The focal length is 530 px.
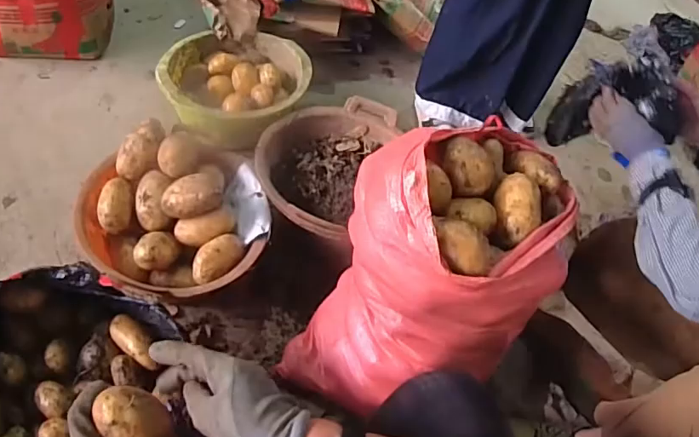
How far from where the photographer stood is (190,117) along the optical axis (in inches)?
48.29

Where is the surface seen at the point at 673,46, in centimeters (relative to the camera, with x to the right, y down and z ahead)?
(167.4, -87.3, 223.6)

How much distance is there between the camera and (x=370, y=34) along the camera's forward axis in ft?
5.281

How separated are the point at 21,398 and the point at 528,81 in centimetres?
144.1

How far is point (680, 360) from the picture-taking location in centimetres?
108.6

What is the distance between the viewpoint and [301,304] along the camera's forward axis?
3.516 ft

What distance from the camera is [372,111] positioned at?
1.272 m

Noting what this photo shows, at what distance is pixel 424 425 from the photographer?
46.8 centimetres

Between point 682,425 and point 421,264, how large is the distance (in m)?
0.421

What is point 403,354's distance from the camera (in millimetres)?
771

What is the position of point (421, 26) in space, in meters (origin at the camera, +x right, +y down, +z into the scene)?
(0.219, -0.608, 1.570)

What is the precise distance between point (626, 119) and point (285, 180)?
2.361 feet

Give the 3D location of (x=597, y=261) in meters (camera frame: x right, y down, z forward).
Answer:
(0.620, 0.122, 1.218)

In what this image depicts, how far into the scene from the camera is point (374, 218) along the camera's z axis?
62.7 centimetres

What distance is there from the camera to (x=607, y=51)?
2230mm
